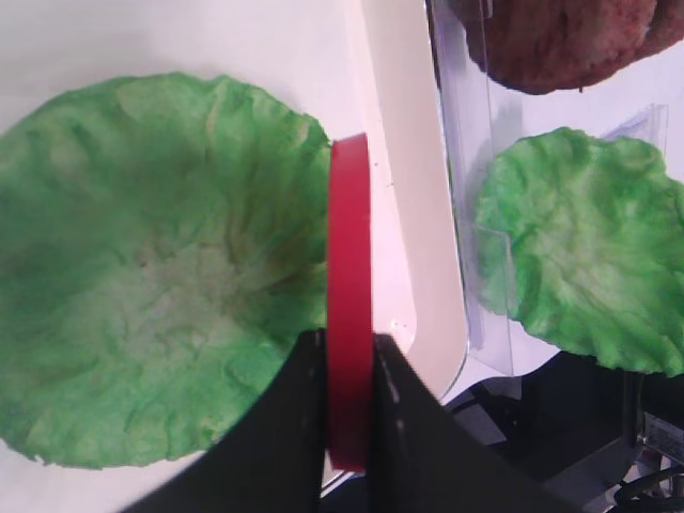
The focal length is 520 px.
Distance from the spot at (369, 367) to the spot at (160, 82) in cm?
approximately 9.0 centimetres

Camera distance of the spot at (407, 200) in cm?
approximately 21.7 centimetres

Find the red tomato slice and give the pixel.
(348, 321)

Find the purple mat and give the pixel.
No purple mat in view, so I can't say.

